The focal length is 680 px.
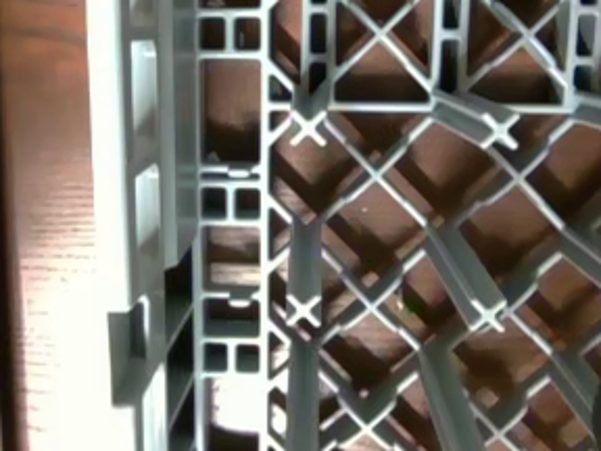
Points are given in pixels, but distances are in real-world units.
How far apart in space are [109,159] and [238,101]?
0.328ft

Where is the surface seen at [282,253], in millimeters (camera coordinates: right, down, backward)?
(-8, 11, -279)

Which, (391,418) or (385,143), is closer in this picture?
(385,143)

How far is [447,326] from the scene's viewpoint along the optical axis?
0.299 meters

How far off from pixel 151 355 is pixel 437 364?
0.116m

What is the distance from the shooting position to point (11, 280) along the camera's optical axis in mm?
299

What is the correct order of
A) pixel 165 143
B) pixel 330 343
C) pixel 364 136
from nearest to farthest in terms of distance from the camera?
pixel 165 143
pixel 364 136
pixel 330 343

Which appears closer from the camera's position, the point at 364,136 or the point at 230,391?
the point at 364,136

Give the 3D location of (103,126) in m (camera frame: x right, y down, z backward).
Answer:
(-0.054, -0.027, -0.182)

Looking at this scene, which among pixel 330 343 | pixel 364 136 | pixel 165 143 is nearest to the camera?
pixel 165 143

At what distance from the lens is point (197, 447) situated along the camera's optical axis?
305 mm

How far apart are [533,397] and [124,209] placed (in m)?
0.191

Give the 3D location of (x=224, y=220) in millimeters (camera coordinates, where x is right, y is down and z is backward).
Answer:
(-31, -2, -274)

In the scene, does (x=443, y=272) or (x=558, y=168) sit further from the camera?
(x=558, y=168)

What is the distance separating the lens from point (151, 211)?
0.219 metres

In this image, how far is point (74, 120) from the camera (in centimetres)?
28.0

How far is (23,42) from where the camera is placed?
270 millimetres

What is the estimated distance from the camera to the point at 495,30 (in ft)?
0.857

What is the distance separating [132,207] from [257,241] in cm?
10.1

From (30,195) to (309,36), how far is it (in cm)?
14.0

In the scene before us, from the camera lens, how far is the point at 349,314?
0.279m

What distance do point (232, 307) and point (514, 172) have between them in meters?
0.127

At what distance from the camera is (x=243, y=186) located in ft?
0.887
